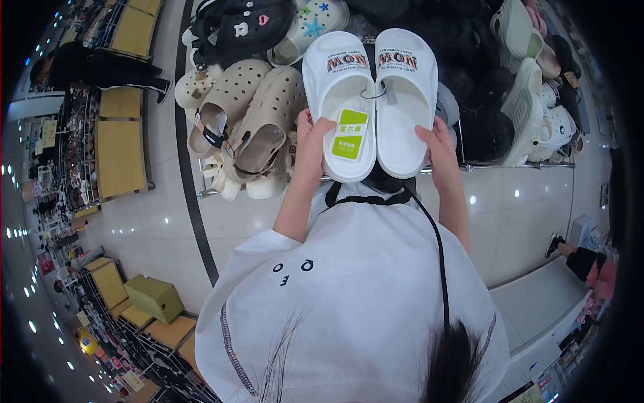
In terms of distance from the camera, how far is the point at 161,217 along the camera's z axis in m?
1.761

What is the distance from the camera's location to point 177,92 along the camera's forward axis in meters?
0.425

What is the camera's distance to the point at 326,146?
0.991ft

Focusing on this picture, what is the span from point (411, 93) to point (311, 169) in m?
0.208

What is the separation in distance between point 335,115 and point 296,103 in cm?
16.0

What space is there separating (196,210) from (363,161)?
5.674ft

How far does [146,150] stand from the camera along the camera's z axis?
1583 mm

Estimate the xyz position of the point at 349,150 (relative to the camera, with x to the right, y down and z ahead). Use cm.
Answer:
(5.8, -7.6, 29.4)

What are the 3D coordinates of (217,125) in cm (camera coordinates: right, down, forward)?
(-22.0, -18.4, 43.2)

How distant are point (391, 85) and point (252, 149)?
31.6 centimetres

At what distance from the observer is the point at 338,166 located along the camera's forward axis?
30.0 centimetres

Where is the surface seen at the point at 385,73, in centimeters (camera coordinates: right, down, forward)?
(10.3, -17.5, 22.6)

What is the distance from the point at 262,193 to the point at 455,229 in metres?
0.406

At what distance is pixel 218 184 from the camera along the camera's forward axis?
0.503 metres

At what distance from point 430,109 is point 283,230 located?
29.7 cm

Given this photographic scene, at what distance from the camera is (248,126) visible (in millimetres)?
398

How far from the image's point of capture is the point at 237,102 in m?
0.394

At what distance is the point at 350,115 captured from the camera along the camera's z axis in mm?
291
